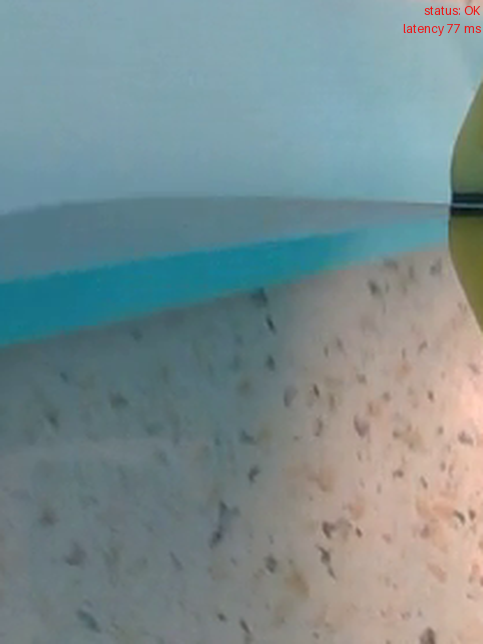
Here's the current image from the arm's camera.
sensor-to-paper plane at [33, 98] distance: 15.7 cm
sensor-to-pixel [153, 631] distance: 13.7 cm
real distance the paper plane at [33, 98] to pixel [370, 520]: 9.2 cm
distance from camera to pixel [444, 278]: 15.8 cm
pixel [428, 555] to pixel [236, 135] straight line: 7.5 cm
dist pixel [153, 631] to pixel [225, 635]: 1.1 cm
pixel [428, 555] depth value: 14.6 cm
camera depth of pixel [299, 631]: 14.0 cm
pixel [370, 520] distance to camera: 14.6 cm
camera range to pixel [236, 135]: 15.6 cm
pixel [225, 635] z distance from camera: 13.9 cm
